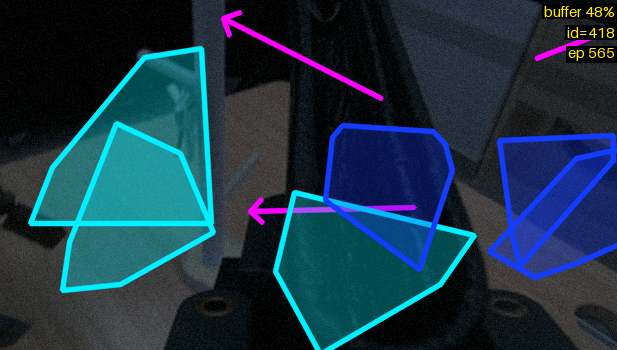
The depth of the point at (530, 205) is 154 cm.
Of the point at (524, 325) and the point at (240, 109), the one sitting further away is the point at (240, 109).
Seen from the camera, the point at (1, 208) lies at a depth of 33 cm.
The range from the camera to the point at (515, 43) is 139 cm.
